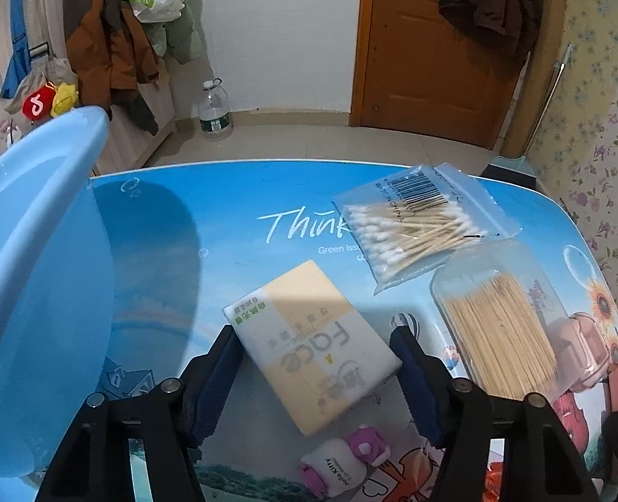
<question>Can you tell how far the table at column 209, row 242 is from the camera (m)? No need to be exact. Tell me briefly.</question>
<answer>Depth: 0.17 meters.</answer>
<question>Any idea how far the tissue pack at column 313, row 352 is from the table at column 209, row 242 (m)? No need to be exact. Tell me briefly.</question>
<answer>approx 0.11 meters</answer>
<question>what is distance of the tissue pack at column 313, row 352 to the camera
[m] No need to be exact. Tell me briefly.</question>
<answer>Its depth is about 0.10 meters.</answer>
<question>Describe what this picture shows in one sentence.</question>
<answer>A black two-fingered gripper has its jaws on either side of a tissue pack above a blue printed table that also holds a light blue basin, a bag of cotton swabs and a clear container of thin wooden sticks, with a wooden door and a water bottle in the background.</answer>
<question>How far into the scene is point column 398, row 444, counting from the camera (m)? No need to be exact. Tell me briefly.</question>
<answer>Its depth is about 0.09 meters.</answer>
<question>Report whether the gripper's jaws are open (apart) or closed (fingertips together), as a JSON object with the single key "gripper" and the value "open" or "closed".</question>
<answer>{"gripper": "open"}</answer>
